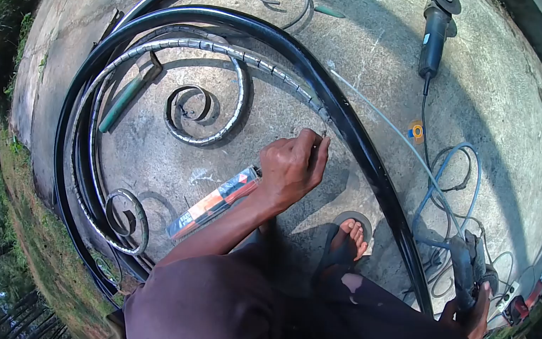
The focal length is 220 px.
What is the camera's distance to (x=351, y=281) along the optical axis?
0.354 meters

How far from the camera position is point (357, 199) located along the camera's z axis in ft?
1.574

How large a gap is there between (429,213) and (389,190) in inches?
9.93

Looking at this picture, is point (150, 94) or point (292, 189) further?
point (150, 94)

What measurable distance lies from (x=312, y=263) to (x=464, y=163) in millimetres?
527

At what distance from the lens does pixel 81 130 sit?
47.5cm

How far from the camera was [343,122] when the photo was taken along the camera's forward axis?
35.9 centimetres

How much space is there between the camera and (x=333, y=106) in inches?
13.88

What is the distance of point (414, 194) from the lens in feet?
1.523

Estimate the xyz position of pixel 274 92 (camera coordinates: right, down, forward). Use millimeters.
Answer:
(8, -167, 452)

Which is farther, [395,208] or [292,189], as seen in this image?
[395,208]

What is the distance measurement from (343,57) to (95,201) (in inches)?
31.94

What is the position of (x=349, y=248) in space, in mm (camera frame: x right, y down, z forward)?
(185, 185, 462)

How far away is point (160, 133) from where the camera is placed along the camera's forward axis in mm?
497

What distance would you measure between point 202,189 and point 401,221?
1.512ft

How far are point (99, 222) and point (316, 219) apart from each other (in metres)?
0.673

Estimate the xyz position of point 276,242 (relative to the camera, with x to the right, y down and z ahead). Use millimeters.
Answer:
(12, 174, 502)

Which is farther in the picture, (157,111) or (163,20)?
(157,111)

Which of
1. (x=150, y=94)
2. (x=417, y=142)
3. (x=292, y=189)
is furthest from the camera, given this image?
(x=150, y=94)

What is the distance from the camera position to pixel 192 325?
9.2cm

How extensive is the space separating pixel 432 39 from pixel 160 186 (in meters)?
0.783

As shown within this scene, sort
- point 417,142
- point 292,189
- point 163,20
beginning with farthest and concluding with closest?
point 417,142, point 163,20, point 292,189

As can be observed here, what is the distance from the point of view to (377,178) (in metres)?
0.361
